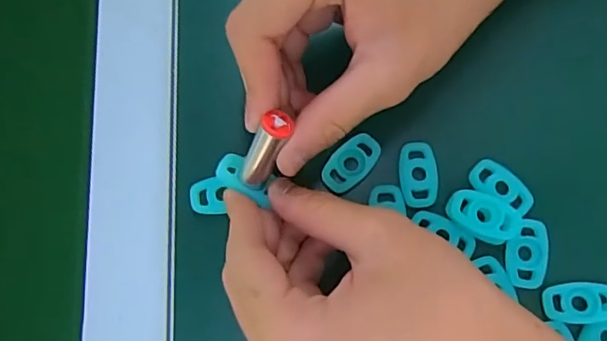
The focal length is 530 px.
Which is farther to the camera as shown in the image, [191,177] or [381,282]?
[191,177]

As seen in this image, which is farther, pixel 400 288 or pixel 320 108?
pixel 320 108

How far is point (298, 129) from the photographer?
0.214 m

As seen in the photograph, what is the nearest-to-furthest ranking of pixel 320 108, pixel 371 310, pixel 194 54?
pixel 371 310, pixel 320 108, pixel 194 54

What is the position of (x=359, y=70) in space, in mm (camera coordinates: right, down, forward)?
(23, -40, 212)

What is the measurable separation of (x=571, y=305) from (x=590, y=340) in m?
0.018

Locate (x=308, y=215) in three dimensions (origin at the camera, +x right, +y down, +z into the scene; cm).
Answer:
(0.2, 1.9, 22.0)

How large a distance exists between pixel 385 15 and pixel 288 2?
0.038m

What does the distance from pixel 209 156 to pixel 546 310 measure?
0.252m

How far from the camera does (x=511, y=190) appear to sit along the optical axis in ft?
0.840

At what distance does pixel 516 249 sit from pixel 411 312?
99mm

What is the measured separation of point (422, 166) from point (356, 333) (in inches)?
4.30

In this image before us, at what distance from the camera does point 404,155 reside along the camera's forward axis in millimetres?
261

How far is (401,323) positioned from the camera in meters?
0.177

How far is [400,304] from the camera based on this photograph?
0.180m

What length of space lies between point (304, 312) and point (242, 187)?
0.075 m

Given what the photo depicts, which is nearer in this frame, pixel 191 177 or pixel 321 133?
pixel 321 133

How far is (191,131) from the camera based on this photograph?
393 millimetres

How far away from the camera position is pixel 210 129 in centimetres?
39.8

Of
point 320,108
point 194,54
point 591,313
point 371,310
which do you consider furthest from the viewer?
point 194,54

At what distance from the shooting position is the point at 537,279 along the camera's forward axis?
24.5 cm

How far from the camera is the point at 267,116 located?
21.3 centimetres

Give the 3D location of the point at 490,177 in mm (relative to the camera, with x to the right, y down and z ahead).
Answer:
(92, 4, 258)
